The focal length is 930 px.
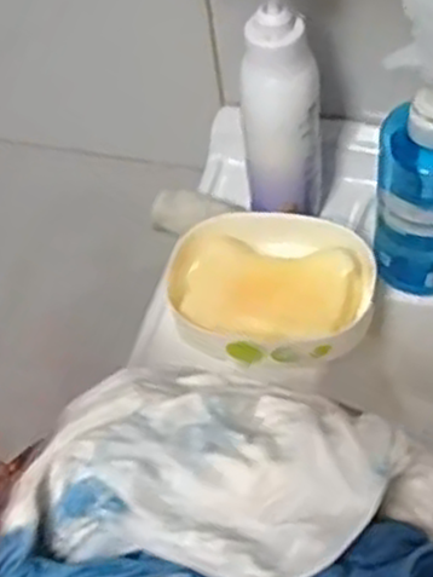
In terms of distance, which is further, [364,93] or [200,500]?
[364,93]

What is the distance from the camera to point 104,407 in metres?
0.376

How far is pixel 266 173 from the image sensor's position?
0.625 meters

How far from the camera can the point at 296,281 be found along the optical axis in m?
0.623

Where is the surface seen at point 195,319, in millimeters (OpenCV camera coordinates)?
(-14, 21, 619)

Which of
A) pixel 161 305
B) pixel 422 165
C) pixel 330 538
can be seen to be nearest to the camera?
pixel 330 538

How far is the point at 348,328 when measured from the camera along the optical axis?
599mm

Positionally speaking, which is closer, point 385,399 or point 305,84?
point 305,84

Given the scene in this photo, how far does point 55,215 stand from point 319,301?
123.5cm

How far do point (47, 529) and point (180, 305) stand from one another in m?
0.273

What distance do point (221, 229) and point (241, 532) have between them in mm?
336

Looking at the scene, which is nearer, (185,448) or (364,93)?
(185,448)

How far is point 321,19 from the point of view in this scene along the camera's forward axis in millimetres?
645

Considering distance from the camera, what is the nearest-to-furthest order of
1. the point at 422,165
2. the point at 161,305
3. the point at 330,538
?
1. the point at 330,538
2. the point at 422,165
3. the point at 161,305

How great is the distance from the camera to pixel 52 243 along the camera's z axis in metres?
1.809

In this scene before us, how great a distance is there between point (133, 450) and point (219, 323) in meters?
0.261

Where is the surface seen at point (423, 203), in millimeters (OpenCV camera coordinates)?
(134, -55, 595)

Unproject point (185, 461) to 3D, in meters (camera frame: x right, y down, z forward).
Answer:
(-0.012, 0.066, 0.359)

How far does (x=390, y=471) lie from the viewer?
1.162ft

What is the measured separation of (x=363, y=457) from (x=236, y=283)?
0.283 metres

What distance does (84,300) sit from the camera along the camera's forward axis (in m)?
1.843

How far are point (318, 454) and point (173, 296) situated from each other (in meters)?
0.296

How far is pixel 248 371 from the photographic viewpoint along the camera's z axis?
1.998 feet
